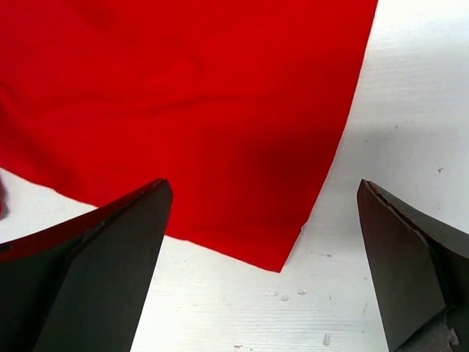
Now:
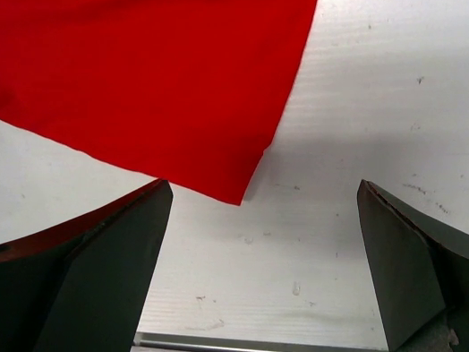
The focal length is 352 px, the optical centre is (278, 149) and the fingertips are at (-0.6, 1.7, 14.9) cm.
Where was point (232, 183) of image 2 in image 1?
[272, 253]
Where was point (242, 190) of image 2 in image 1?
[282, 259]
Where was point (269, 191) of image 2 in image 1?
[305, 259]
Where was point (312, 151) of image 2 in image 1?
[344, 226]
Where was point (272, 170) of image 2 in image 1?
[307, 241]
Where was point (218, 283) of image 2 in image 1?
[255, 334]
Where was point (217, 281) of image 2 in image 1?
[255, 333]
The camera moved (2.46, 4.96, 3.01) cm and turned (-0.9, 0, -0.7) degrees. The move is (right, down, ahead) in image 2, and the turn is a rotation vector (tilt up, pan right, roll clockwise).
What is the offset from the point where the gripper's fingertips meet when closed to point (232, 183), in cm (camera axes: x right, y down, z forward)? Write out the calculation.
Same point in image 1: (272, 253)
Lens distortion: small
Corrected for the turn = (272, 253) rotated by (0.9, 0, 0.7) degrees = (271, 247)
Parallax in y = 247 - 183 = 64 px
Pixels from centre = 247 - 149 = 98 px
Depth = (focal length × move down - pixels from centre × move ahead) / parallax = (352 × 4.96 - 98 × 3.01) / 64 = (1745.92 - 294.98) / 64 = 1450.94 / 64 = 22.7 cm
Right of the camera = (x - centre x) × depth / focal length = (232 - 278) × 22.7 / 352 = -3.0 cm
Down from the camera = (y - centre y) × depth / focal length = (183 - 149) × 22.7 / 352 = 2.2 cm
Offset = (right, down, depth) - fingertips = (-3.0, 2.2, 22.7) - (-0.6, 1.7, 14.9) = (-2.4, 0.5, 7.8) cm
Would the fingertips close on that exact spot? no
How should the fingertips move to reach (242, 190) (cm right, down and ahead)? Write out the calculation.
Same point in image 1: (282, 259)
Lens distortion: small
Corrected for the turn = (282, 259) rotated by (0.9, 0, 0.7) degrees = (281, 253)
Parallax in y = 253 - 190 = 63 px
Pixels from centre = 253 - 149 = 104 px
Depth = (focal length × move down - pixels from centre × move ahead) / parallax = (352 × 4.96 - 104 × 3.01) / 63 = (1745.92 - 313.04) / 63 = 1432.88 / 63 = 22.7 cm
Right of the camera = (x - centre x) × depth / focal length = (242 - 278) × 22.7 / 352 = -2.3 cm
Down from the camera = (y - centre y) × depth / focal length = (190 - 149) × 22.7 / 352 = 2.6 cm
Offset = (right, down, depth) - fingertips = (-2.3, 2.6, 22.7) - (-0.6, 1.7, 14.9) = (-1.7, 0.9, 7.8) cm
Would the fingertips close on that exact spot? no
